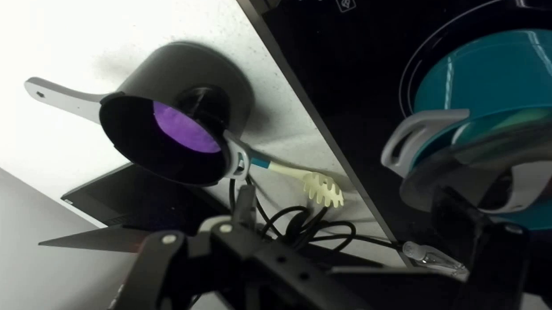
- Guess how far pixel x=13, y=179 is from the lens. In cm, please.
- From where the picture was taken, pixel x=13, y=179 is about 71.5 cm away.
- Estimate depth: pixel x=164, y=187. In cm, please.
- From the viewpoint of this photo, pixel x=164, y=187 is 50.2 cm away.
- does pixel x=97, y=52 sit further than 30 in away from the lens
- nope
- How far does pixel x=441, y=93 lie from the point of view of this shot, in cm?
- From where the picture was taken, pixel x=441, y=93 is about 19.6 cm away.
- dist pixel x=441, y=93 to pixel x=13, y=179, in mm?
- Taking depth into account, pixel x=441, y=93 and pixel x=13, y=179 are 853 mm apart.
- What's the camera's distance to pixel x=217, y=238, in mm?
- Seen from the camera, pixel x=217, y=238 lies at a depth of 110 mm.
